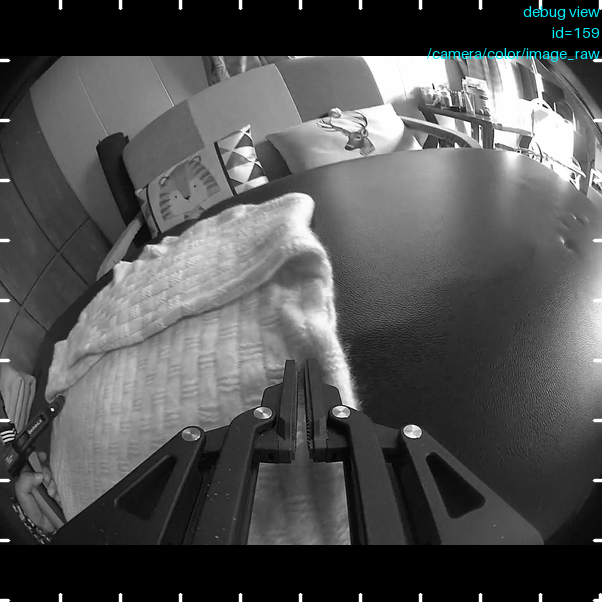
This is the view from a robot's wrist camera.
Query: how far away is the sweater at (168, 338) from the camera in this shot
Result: Seen from the camera, the sweater at (168, 338) lies at a depth of 188 mm.
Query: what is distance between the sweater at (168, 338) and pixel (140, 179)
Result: The sweater at (168, 338) and pixel (140, 179) are 965 mm apart.
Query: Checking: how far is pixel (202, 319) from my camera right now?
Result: The depth at pixel (202, 319) is 190 mm.
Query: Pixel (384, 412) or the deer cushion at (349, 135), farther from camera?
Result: Measured from the camera, the farther of pixel (384, 412) and the deer cushion at (349, 135) is the deer cushion at (349, 135).
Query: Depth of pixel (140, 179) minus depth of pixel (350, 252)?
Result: Along the depth axis, pixel (140, 179) lies beyond pixel (350, 252) by 516 mm.
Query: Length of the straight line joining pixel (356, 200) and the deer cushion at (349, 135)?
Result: Going straight from pixel (356, 200) to the deer cushion at (349, 135) covers 598 mm.
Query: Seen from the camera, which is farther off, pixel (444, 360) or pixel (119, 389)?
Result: Checking pixel (444, 360) against pixel (119, 389), the farther from the camera turns out to be pixel (119, 389).
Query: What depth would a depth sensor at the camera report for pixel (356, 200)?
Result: From the viewpoint of this photo, pixel (356, 200) is 264 mm away.
